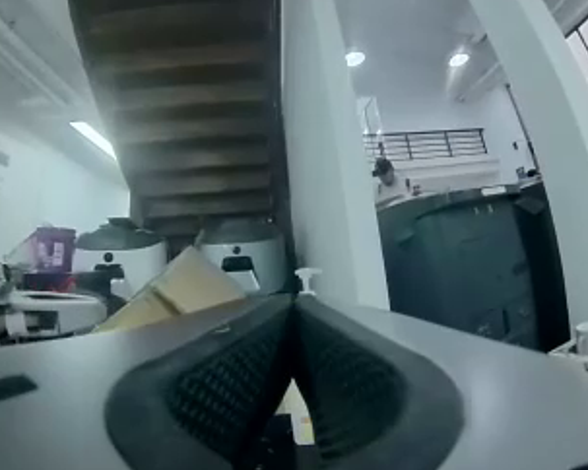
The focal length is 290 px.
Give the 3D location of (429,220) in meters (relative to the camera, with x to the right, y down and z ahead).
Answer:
(0.466, -0.035, 0.971)

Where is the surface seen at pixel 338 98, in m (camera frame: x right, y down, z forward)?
(0.156, -0.463, 0.923)

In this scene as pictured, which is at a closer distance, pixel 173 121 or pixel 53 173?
pixel 173 121

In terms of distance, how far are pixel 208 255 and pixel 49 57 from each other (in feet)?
6.698

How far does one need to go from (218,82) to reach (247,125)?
1.328ft

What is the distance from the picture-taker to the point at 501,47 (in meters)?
0.972

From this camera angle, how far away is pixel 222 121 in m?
2.130

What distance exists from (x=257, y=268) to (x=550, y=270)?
142.9 cm

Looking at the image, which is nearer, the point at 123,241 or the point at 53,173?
the point at 123,241

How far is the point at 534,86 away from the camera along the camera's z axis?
880 millimetres

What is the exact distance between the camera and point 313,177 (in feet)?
4.615

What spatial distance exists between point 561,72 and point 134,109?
8.270 feet

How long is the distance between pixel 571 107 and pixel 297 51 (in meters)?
1.326

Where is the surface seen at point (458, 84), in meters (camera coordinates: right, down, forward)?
(3.563, -3.012, 5.157)

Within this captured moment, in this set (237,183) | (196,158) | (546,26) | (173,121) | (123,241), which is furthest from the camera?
(237,183)

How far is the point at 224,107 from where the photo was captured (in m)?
2.005

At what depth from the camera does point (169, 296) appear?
0.573 metres

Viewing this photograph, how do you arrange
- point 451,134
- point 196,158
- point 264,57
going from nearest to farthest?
point 264,57 < point 196,158 < point 451,134

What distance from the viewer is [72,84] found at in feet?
6.623

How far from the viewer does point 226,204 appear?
2762mm

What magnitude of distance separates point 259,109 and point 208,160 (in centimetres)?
62.8

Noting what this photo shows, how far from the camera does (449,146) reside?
5.588m

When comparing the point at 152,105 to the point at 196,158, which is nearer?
the point at 152,105
